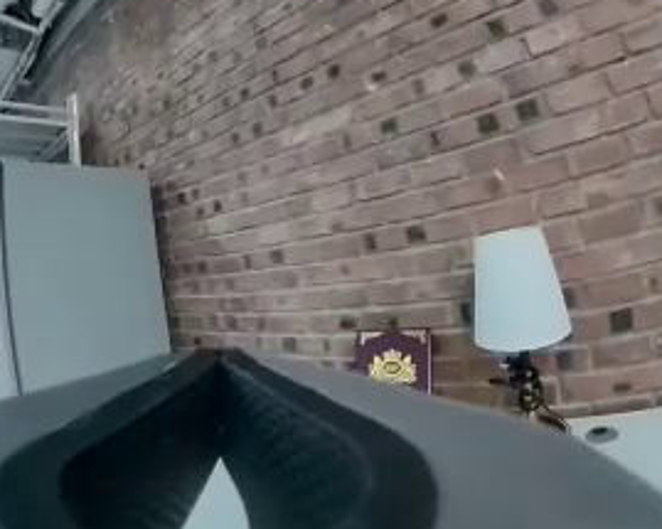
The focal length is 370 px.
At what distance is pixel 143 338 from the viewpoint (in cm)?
105.4

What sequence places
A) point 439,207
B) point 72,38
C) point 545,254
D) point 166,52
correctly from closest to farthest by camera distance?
point 545,254
point 439,207
point 166,52
point 72,38

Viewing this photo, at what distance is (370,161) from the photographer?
0.825 metres

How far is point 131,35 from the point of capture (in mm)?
1158

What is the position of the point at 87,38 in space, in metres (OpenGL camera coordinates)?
(-1.177, 1.103, -1.332)

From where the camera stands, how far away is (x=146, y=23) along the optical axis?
3.622 feet

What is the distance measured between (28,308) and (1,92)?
6.880ft

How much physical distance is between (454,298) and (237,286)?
58.1 centimetres

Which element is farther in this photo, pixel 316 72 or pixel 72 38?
pixel 72 38

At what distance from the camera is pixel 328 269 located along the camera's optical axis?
920mm

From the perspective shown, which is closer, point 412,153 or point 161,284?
point 412,153

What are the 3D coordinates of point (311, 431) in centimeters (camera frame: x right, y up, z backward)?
(-0.3, -3.3, -7.3)

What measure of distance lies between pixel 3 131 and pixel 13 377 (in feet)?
3.834

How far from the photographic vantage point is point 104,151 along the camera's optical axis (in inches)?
52.34

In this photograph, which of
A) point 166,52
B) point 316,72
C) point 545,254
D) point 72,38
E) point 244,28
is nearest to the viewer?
point 545,254

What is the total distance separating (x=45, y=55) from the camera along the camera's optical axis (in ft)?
5.261

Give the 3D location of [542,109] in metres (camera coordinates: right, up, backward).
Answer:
(0.412, 0.264, -0.651)

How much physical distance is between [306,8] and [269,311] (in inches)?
32.07

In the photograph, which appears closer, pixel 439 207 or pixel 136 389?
pixel 136 389

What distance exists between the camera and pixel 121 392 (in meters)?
0.072

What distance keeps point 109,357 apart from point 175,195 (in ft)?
1.827

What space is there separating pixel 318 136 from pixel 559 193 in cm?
52.8

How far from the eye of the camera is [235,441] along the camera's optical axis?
10.0 cm
